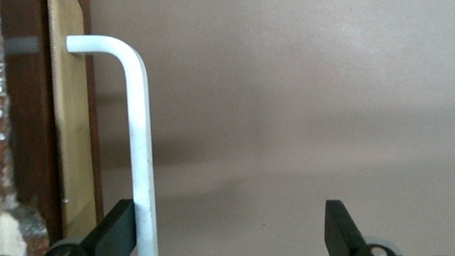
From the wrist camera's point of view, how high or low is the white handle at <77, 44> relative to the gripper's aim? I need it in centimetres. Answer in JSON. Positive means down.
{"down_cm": -8.9}

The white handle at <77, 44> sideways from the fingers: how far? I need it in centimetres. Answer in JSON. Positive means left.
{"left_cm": 7.0}

